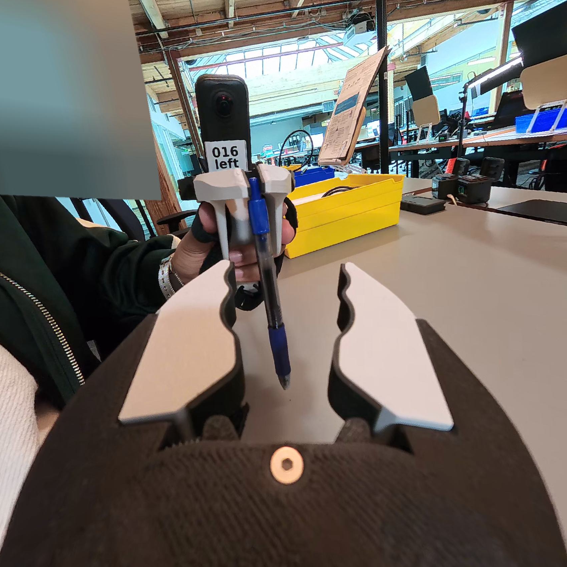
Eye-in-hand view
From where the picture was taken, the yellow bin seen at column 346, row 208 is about 52.4cm away.
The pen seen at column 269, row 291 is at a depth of 15.8cm.
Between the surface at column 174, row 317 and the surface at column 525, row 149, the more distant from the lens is the surface at column 525, row 149.
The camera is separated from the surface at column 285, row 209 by 20.7cm.
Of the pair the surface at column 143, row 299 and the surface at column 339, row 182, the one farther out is the surface at column 339, row 182.
